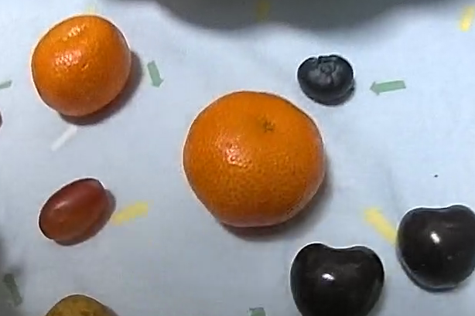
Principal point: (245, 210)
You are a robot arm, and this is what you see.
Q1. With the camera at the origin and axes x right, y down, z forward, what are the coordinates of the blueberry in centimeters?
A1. [2.8, -5.6, 17.5]

